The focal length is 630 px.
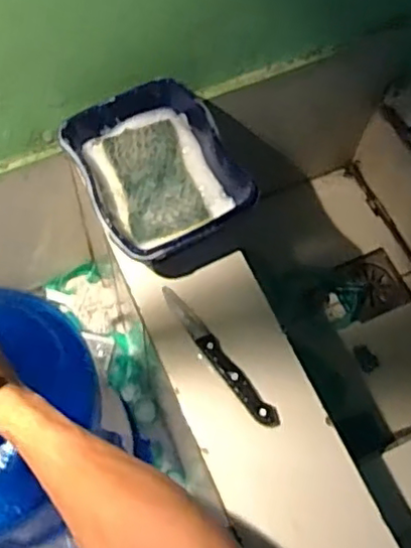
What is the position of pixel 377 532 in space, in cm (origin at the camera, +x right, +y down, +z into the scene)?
(15.9, 24.0, 62.4)

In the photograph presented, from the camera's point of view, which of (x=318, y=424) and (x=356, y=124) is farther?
(x=356, y=124)

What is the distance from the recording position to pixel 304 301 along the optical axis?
1097 millimetres

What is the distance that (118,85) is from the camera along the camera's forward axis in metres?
0.744

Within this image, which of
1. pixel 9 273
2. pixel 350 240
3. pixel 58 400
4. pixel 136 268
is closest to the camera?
pixel 58 400

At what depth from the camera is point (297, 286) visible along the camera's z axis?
1.112 m

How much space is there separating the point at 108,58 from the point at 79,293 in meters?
0.426

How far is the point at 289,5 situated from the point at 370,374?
611 mm

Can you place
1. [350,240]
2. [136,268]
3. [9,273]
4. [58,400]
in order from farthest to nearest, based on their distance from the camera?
[350,240] → [9,273] → [136,268] → [58,400]

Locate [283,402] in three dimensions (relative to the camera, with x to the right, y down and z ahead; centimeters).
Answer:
(7.9, 13.0, 66.6)

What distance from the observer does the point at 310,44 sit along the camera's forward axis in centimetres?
83.3

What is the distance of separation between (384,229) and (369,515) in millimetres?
648

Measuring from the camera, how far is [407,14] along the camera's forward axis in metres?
0.886

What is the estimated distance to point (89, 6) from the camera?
64.8 centimetres

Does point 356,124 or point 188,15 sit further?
point 356,124

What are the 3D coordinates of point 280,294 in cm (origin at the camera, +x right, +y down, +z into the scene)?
(12.8, 3.4, 109.9)

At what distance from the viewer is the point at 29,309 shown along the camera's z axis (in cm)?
66.8

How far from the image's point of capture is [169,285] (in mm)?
701

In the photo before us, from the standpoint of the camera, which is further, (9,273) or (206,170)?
(9,273)

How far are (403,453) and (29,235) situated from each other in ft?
2.127

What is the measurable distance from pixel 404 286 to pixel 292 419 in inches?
22.20

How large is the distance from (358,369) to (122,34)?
0.642 metres

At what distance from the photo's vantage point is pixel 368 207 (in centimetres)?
118.4
